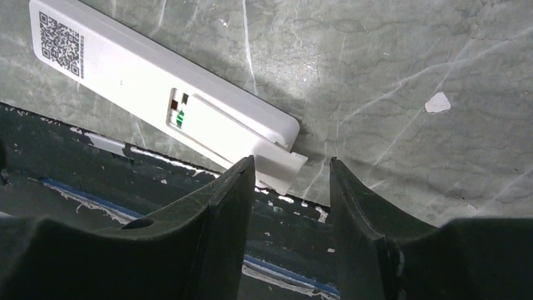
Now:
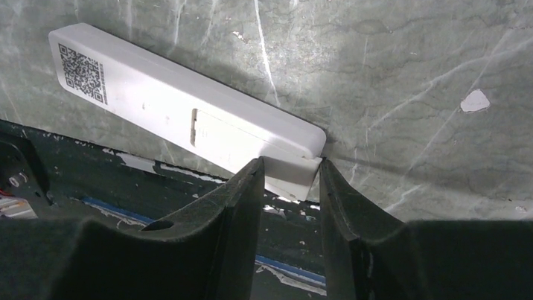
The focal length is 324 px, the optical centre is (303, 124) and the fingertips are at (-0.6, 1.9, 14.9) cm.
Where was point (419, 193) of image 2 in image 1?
[382, 189]
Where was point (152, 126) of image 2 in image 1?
[127, 105]
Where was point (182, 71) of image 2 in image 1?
[164, 51]
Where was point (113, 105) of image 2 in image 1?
[89, 80]
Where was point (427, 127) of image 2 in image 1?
[394, 125]
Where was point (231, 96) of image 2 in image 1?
[212, 81]
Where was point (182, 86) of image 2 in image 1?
[164, 66]
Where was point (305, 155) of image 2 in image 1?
[280, 144]
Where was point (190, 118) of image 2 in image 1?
[168, 98]
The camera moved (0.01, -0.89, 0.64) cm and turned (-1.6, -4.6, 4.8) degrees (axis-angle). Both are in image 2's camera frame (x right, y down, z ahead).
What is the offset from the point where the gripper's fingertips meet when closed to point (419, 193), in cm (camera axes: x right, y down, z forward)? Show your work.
Match in image 1: (382, 189)
Lens distortion: small
Corrected for the turn = (382, 189) rotated by (1.6, 4.6, -4.8) degrees = (415, 173)
Disparity in y = 173 - 193 = -20 px
Pixels from centre = 173 - 124 = 49 px
Depth = (focal length × move down - pixels from centre × move ahead) / disparity = (324 × (-0.89) - 49 × 0.64) / (-20) = (-288.36 - 31.36) / (-20) = -319.72 / (-20) = 16.0 cm
Right of the camera = (x - centre x) × depth / focal length = (419 - 303) × 16.0 / 324 = 5.7 cm
Down from the camera = (y - centre y) × depth / focal length = (193 - 124) × 16.0 / 324 = 3.4 cm
Offset = (right, down, depth) - fingertips = (5.7, 3.4, 16.0) - (-0.6, 1.9, 14.9) = (6.3, 1.5, 1.1) cm
Would the fingertips close on that exact spot? no
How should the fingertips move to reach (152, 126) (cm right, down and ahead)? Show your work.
Match in image 1: (127, 105)
Lens distortion: small
Corrected for the turn = (127, 105) rotated by (1.6, 4.6, -4.8) degrees = (158, 110)
Disparity in y = 110 - 126 = -16 px
Pixels from centre = 110 - 124 = -14 px
Depth = (focal length × move down - pixels from centre × move ahead) / disparity = (324 × (-0.89) - (-14) × 0.64) / (-16) = (-288.36 - (-8.96)) / (-16) = -279.4 / (-16) = 17.5 cm
Right of the camera = (x - centre x) × depth / focal length = (152 - 303) × 17.5 / 324 = -8.2 cm
Down from the camera = (y - centre y) × depth / focal length = (126 - 124) × 17.5 / 324 = 0.1 cm
Offset = (right, down, depth) - fingertips = (-8.2, 0.1, 17.5) - (-0.6, 1.9, 14.9) = (-7.6, -1.8, 2.6) cm
Would the fingertips close on that exact spot? no
